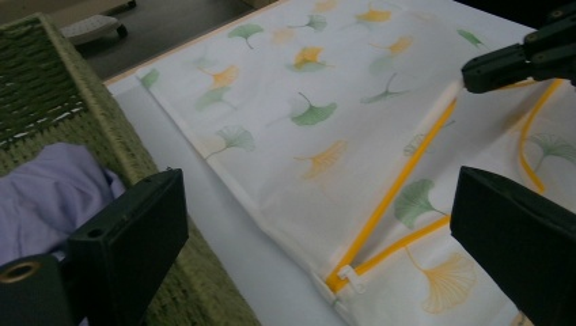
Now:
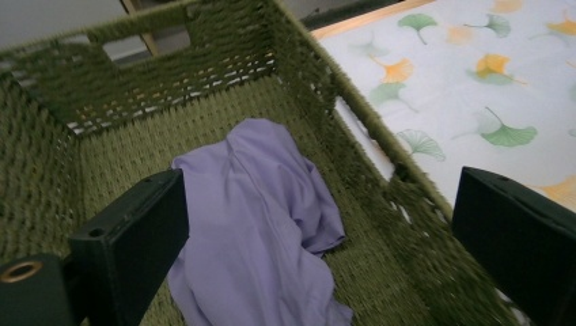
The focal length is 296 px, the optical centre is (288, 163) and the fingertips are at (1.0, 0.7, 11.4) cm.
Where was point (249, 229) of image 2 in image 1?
[6, 245]
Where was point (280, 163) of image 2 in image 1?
[63, 180]
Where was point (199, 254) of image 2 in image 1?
out of view
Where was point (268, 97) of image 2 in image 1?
[96, 124]
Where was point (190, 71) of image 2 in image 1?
[2, 113]
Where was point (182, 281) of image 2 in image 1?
out of view
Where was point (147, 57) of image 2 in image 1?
out of view
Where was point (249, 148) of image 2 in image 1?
[37, 172]
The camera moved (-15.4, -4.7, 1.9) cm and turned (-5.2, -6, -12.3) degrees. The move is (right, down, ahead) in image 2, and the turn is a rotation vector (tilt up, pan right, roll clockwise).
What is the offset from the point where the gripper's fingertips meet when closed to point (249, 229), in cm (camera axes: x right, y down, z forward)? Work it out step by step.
In image 1: (6, 245)
Lens distortion: small
Corrected for the turn = (6, 245) rotated by (5.2, 6, 12.3) degrees = (56, 159)
Shift in x = 56 - 249 = -193 px
Pixels from centre = 56 - 288 = -232 px
Depth = (focal length * move right - pixels from centre * move ahead) / shift = (296 * (-15.4) - (-232) * 1.9) / (-193) = (-4558.4 - (-440.8)) / (-193) = -4117.6 / (-193) = 21.3 cm
Right of the camera = (x - centre x) * depth / focal length = (249 - 288) * 21.3 / 296 = -2.8 cm
Down from the camera = (y - centre y) * depth / focal length = (229 - 163) * 21.3 / 296 = 4.7 cm
Offset = (right, down, depth) - fingertips = (-2.8, 4.7, 21.3) - (1.0, 0.7, 11.4) = (-3.8, 4.0, 9.9) cm
Would closing now pinch that exact spot? no
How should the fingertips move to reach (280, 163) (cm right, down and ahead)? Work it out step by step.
In image 1: (63, 180)
Lens distortion: small
Corrected for the turn = (63, 180) rotated by (5.2, 6, 12.3) degrees = (111, 111)
Shift in x = 111 - 280 = -169 px
Pixels from centre = 111 - 288 = -177 px
Depth = (focal length * move right - pixels from centre * move ahead) / shift = (296 * (-15.4) - (-177) * 1.9) / (-169) = (-4558.4 - (-336.3)) / (-169) = -4222.1 / (-169) = 25.0 cm
Right of the camera = (x - centre x) * depth / focal length = (280 - 288) * 25.0 / 296 = -0.7 cm
Down from the camera = (y - centre y) * depth / focal length = (163 - 163) * 25.0 / 296 = 0.0 cm
Offset = (right, down, depth) - fingertips = (-0.7, 0.0, 25.0) - (1.0, 0.7, 11.4) = (-1.7, -0.7, 13.6) cm
Would closing now pinch that exact spot? no
